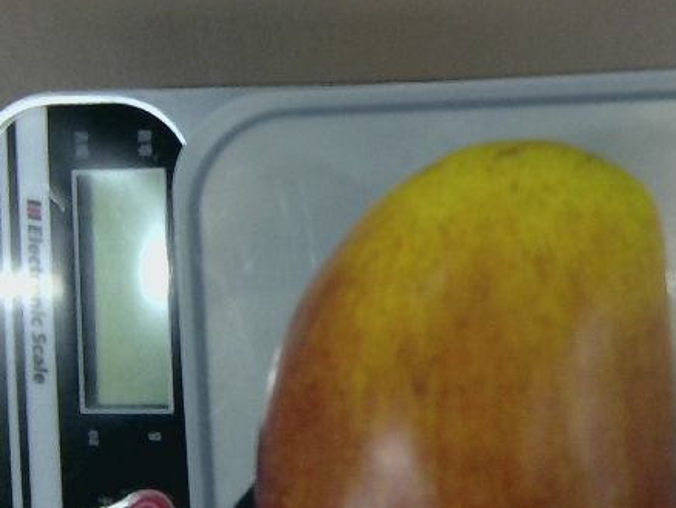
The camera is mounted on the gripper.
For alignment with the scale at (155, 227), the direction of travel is left.
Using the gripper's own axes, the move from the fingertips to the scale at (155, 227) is 0.067 m left, 0.054 m up and 0.005 m forward.
